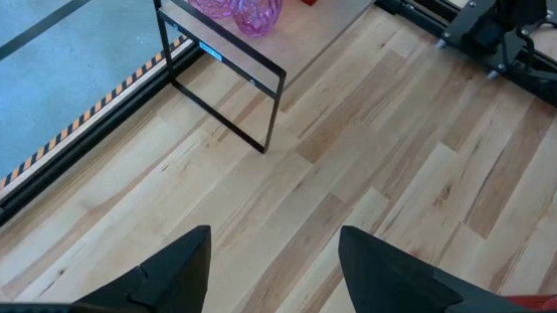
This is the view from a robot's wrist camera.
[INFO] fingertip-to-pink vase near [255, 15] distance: 13.6 in
